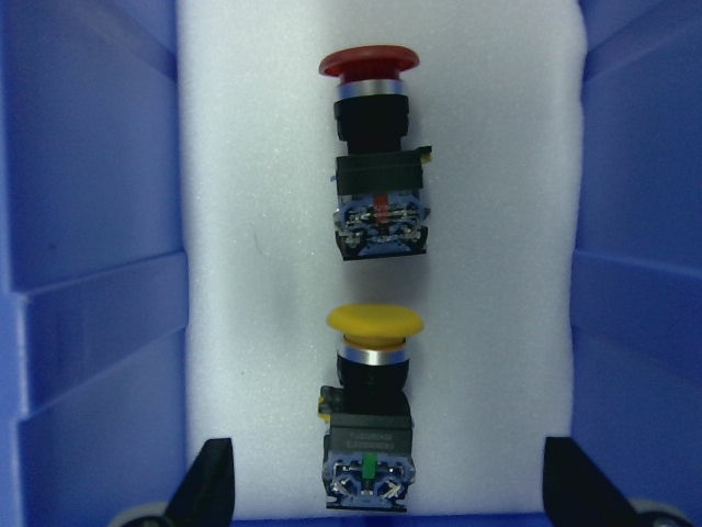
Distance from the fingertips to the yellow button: 2 in.
